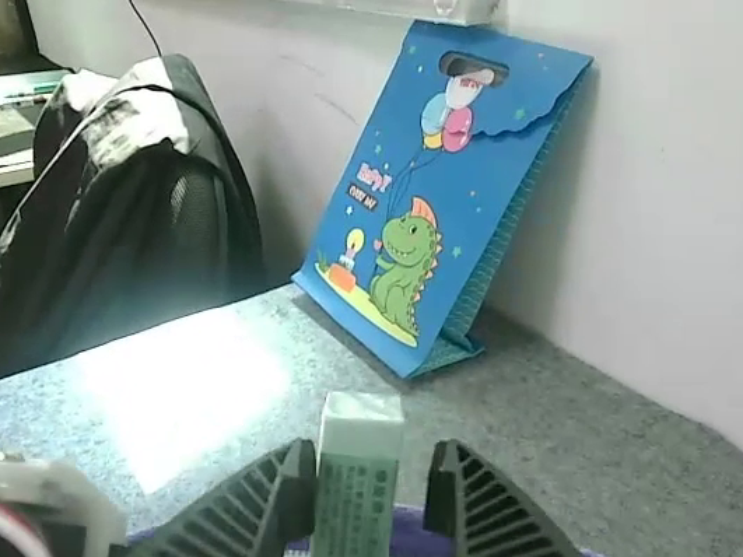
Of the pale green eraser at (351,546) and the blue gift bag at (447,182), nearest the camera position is the pale green eraser.
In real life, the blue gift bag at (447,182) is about 28 cm long.
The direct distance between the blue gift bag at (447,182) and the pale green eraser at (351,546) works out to 42 cm.
